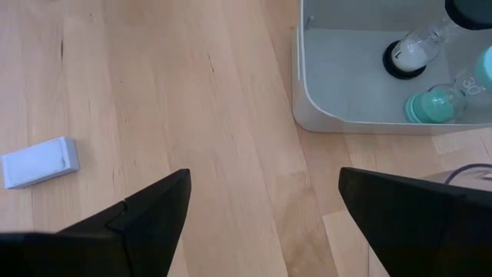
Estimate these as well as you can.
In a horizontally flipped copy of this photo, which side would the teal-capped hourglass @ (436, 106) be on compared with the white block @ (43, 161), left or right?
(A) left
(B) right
A
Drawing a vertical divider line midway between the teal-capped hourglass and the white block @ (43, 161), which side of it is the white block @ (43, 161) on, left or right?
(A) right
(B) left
B
